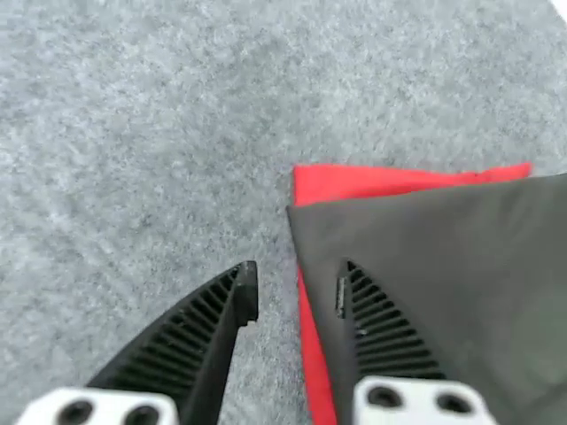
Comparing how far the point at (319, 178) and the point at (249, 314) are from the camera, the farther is the point at (319, 178).
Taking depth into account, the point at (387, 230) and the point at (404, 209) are 2 cm apart.
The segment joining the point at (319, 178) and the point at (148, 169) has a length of 10 cm.
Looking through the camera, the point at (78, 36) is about 23 cm away.
